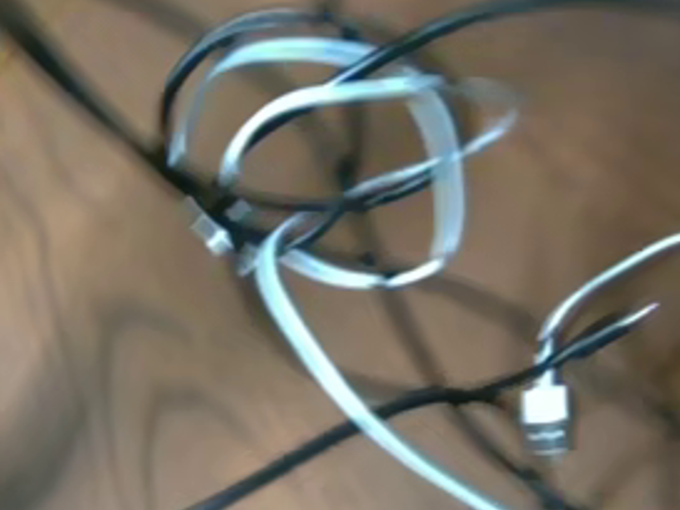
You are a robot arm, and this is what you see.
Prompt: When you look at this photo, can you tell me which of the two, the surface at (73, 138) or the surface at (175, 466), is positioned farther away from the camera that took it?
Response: surface at (73, 138)

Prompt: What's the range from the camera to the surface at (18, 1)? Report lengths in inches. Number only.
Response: 34.3

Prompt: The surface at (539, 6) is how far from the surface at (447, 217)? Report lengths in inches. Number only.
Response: 5.5

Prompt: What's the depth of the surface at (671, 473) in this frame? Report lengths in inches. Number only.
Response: 10.9

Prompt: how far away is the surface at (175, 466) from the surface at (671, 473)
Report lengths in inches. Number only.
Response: 9.4

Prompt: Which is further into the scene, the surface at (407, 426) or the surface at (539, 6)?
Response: surface at (539, 6)

